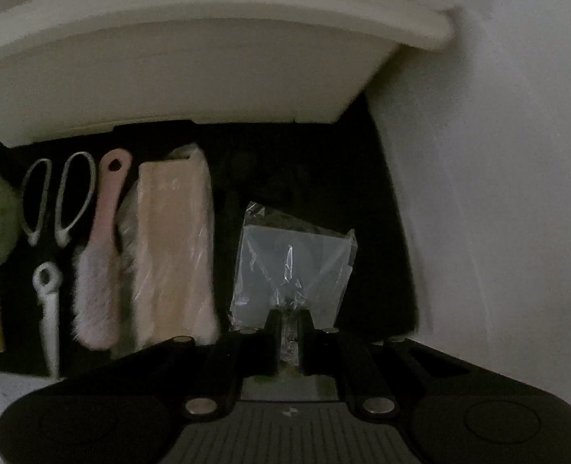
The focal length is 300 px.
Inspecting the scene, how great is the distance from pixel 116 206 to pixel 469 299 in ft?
1.003

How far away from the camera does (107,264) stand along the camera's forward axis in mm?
199

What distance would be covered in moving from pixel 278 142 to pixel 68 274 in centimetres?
21.7

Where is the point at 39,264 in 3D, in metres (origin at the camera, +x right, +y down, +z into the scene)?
(-0.205, 0.024, 0.188)

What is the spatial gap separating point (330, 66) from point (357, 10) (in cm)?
5.9

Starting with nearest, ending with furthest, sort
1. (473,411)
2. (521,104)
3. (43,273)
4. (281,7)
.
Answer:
(473,411)
(281,7)
(521,104)
(43,273)

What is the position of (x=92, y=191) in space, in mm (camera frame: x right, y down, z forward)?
(-158, -35, 210)

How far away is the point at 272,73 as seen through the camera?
7.71 inches

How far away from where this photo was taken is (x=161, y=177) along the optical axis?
0.748 ft

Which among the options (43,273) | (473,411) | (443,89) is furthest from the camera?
(443,89)

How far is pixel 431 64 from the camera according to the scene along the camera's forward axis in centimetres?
22.7

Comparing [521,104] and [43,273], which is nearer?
[521,104]

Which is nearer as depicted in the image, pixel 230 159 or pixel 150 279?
pixel 150 279

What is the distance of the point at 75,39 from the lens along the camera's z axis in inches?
4.62

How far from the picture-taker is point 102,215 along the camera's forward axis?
0.684ft

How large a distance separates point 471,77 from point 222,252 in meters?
0.247

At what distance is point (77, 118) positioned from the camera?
0.192m

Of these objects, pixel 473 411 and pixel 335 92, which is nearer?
pixel 473 411

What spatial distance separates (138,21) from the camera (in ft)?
0.344

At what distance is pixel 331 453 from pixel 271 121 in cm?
26.5

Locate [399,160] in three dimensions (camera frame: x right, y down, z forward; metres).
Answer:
(0.122, -0.077, 0.301)

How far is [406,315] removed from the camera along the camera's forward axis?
26.2cm

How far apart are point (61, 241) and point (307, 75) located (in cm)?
22.9
